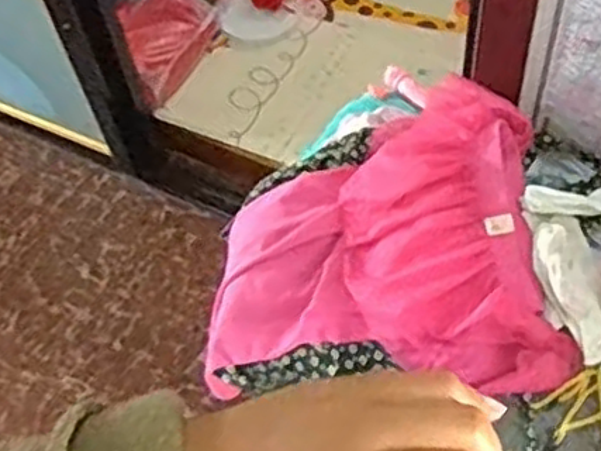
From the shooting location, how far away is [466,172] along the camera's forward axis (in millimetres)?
987

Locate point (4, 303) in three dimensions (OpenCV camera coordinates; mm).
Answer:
(-604, 160, 1886)

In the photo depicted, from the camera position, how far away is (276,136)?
6.154 feet

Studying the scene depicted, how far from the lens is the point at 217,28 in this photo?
2.04 metres

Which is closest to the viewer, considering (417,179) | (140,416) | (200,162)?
(140,416)

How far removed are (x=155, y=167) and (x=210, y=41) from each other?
12.52 inches

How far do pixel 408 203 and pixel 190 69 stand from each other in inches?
42.84

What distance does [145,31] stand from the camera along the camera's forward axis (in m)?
1.82

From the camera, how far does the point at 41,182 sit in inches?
80.77

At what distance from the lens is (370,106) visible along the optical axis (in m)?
1.22

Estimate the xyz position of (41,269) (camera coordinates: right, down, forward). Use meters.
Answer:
(-0.543, 0.092, 1.926)

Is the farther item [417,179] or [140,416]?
[417,179]

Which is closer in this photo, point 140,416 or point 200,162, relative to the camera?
point 140,416

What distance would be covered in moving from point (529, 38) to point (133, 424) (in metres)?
0.79

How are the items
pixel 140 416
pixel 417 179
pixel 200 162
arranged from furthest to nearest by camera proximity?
pixel 200 162
pixel 417 179
pixel 140 416

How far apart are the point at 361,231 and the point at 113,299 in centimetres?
97.4

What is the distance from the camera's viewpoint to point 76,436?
0.36 meters

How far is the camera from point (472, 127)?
101.7 cm

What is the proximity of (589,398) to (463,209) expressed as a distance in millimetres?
259

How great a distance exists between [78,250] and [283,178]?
0.94 meters

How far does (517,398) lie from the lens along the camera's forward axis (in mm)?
945

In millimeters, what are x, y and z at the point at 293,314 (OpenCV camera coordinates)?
(-6, 104, 1011)
